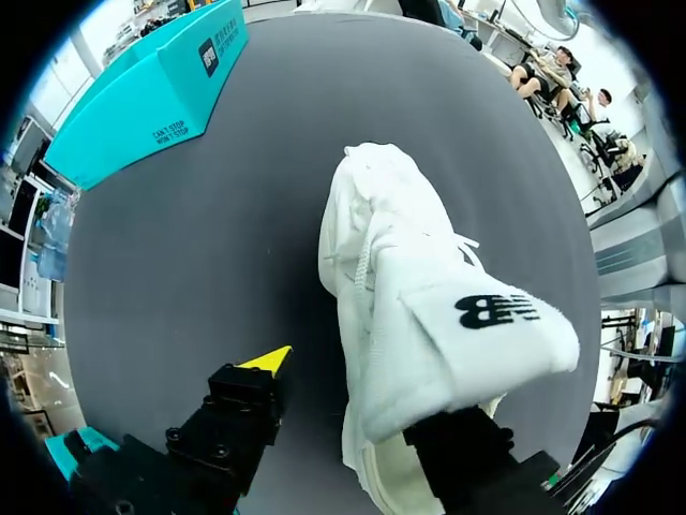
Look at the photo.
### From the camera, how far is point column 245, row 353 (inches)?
6.6 in.

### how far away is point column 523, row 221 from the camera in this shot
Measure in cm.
21.5 cm.

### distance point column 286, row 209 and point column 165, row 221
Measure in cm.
14.0 cm.

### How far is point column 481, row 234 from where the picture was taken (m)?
0.205 m.

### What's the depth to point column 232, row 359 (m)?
0.165 m.

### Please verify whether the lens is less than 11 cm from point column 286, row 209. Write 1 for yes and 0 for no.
0

